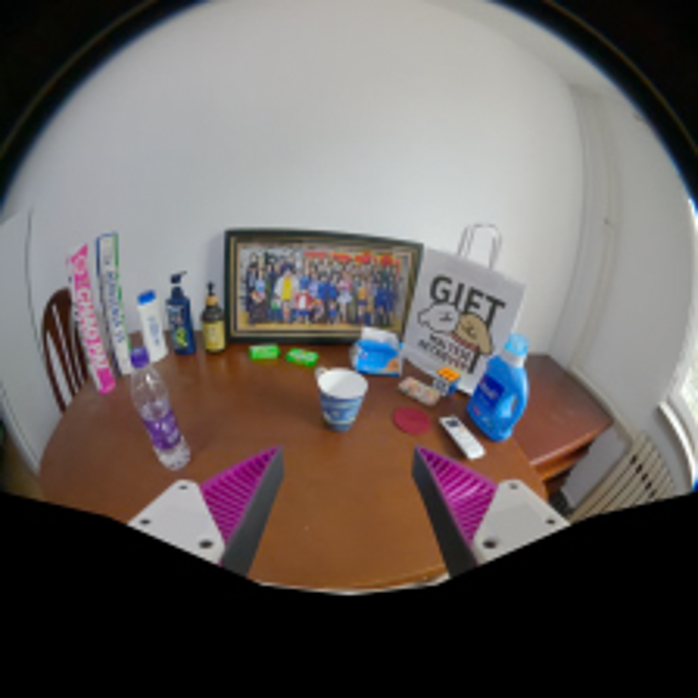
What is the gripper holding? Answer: The gripper isn't holding anything.
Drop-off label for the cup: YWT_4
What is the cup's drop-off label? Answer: YWT_4
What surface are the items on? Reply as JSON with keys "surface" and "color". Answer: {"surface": "wooden table", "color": "brown"}
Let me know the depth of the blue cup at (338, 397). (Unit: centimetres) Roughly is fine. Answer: 47
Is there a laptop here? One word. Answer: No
